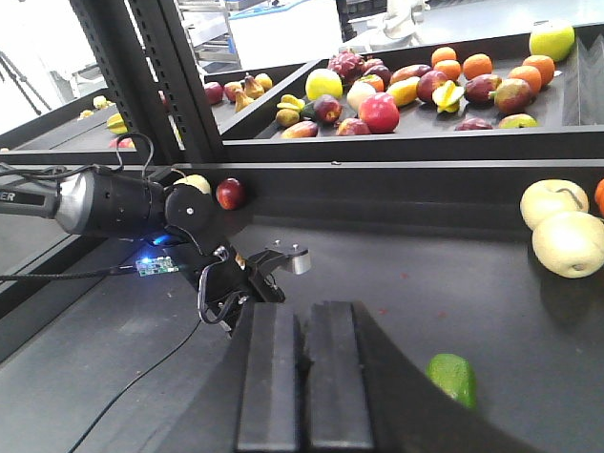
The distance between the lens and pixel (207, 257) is 0.494 metres.
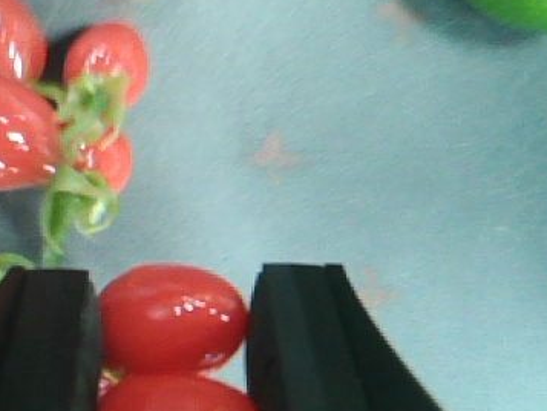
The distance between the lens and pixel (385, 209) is 0.228 metres.
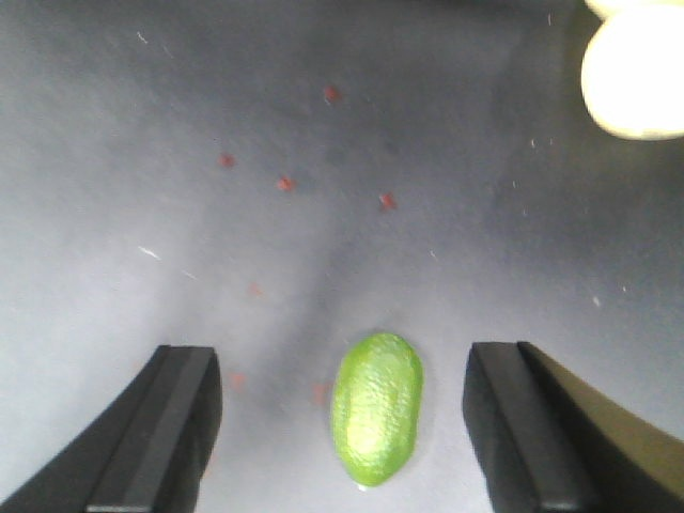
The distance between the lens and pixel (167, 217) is 0.375 metres.
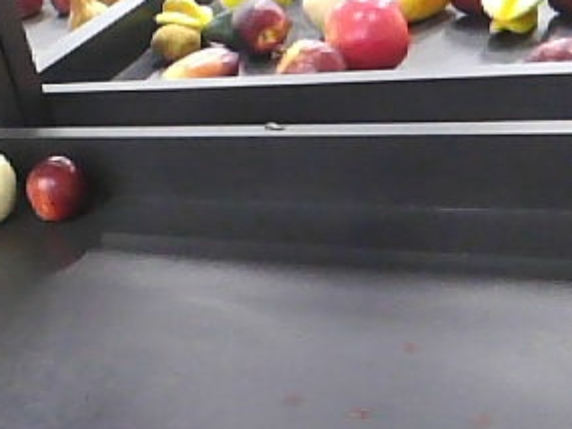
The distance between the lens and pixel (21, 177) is 1.041 metres.
